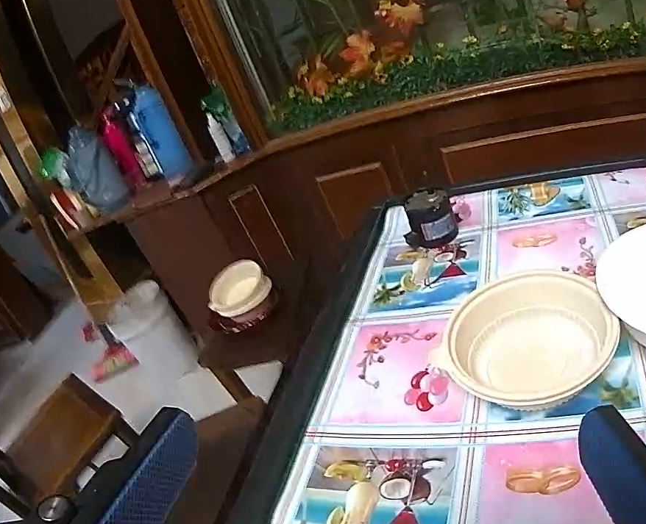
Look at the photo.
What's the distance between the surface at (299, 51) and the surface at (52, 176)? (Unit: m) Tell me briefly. The estimated distance from the surface at (52, 176) to the surface at (299, 51) is 1.17 m.
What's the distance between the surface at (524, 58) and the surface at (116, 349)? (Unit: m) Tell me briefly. The estimated distance from the surface at (116, 349) to the surface at (524, 58) is 2.27 m.
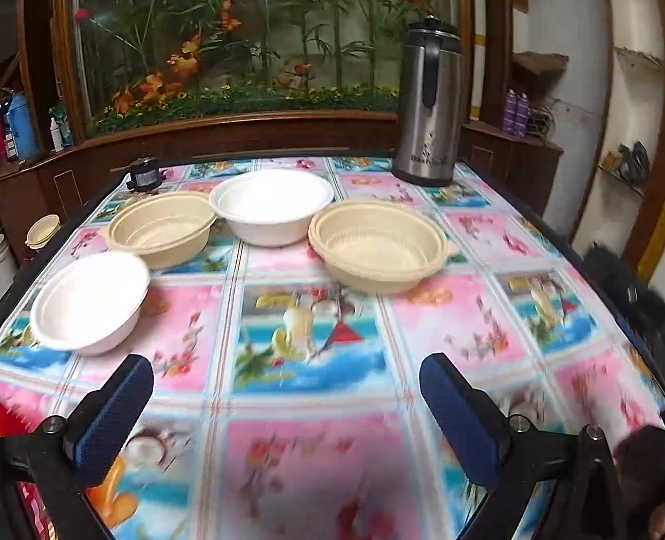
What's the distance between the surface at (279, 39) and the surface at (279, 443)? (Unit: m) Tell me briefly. The estimated distance from the surface at (279, 443) to the surface at (279, 39) is 1.39 m.
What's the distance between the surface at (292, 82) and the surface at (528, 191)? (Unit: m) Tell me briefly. The estimated distance from the surface at (528, 191) to the surface at (292, 82) is 1.27 m.
